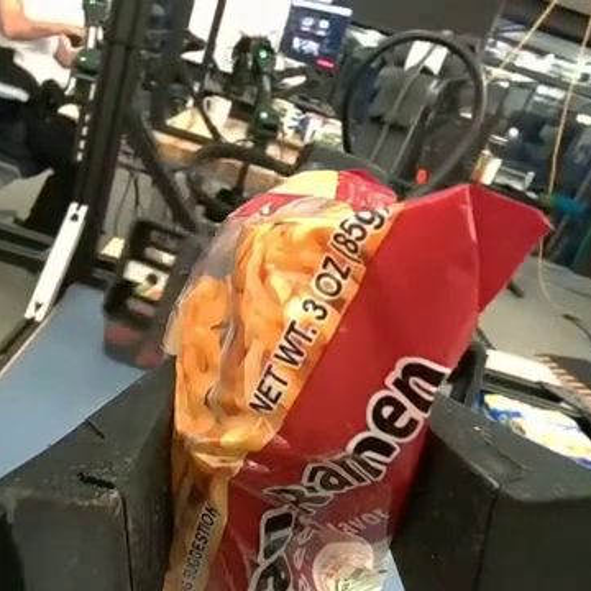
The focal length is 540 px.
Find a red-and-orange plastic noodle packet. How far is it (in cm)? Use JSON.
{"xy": [345, 281], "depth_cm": 7.2}
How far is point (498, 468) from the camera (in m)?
0.06
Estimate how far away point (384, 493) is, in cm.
7.6
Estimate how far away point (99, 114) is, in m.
0.60
